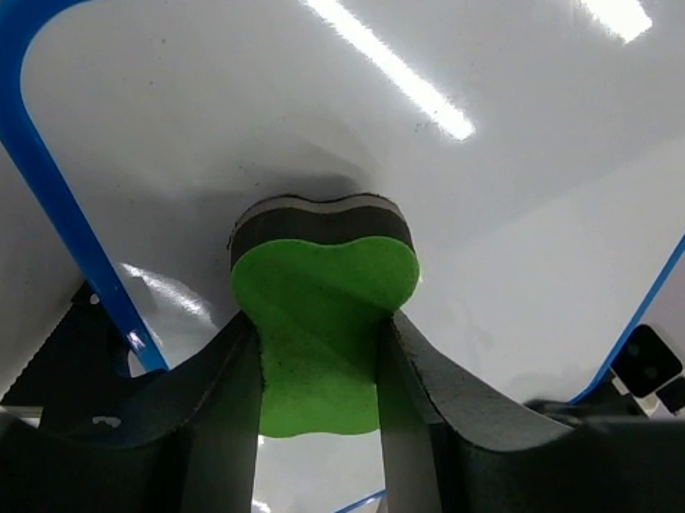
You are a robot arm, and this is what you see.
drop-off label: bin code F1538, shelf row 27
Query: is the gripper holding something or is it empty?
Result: holding something
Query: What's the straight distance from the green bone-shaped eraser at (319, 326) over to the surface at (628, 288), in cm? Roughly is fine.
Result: 17 cm
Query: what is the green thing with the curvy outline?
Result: it's a whiteboard eraser.
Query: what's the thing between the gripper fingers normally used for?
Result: wiping a whiteboard clean
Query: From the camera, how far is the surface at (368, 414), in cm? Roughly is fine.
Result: 15 cm
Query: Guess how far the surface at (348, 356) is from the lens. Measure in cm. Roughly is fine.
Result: 13 cm
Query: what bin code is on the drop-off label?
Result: the bin code is F1538.
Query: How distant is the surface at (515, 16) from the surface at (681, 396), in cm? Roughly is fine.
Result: 37 cm
